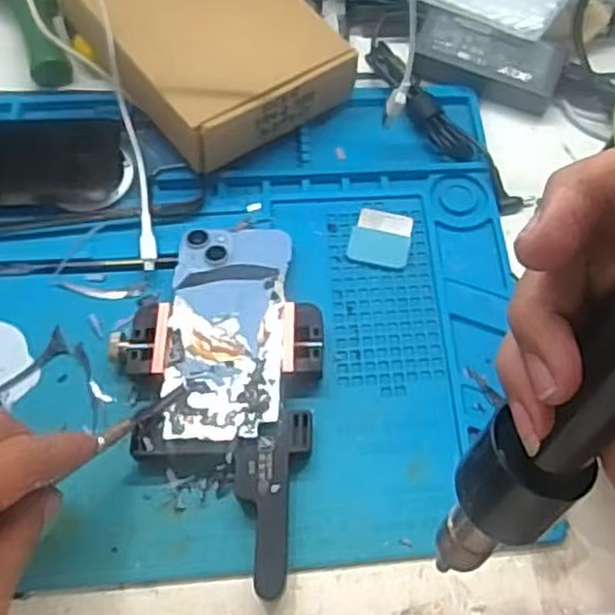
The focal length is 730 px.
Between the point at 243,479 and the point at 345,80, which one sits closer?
the point at 243,479

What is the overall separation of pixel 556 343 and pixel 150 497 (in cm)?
27.3

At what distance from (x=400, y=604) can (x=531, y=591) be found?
0.226 feet

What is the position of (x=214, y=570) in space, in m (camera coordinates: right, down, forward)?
(-0.045, 0.134, 0.397)

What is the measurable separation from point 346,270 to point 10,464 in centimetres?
22.9

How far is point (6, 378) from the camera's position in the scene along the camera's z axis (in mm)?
445

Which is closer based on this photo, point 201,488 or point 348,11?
point 201,488

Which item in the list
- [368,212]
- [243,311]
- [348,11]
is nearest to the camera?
[243,311]

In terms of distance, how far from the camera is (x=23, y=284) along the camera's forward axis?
0.47 meters

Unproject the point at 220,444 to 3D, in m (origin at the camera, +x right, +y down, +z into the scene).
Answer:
(-0.044, 0.071, 0.401)

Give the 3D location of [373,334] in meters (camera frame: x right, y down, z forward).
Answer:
(0.042, 0.016, 0.450)

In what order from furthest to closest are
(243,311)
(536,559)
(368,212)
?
(368,212)
(243,311)
(536,559)

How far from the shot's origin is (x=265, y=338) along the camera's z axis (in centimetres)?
42.9

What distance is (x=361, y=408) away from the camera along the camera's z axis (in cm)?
43.0

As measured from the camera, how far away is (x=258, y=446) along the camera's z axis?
401 mm

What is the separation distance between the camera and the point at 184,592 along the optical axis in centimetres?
39.4

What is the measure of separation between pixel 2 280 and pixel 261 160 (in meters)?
0.18

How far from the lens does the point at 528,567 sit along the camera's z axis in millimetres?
392

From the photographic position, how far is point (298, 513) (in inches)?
15.87

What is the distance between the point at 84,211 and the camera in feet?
1.57

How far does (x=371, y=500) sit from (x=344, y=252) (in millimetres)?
156

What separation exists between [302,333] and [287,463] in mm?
74
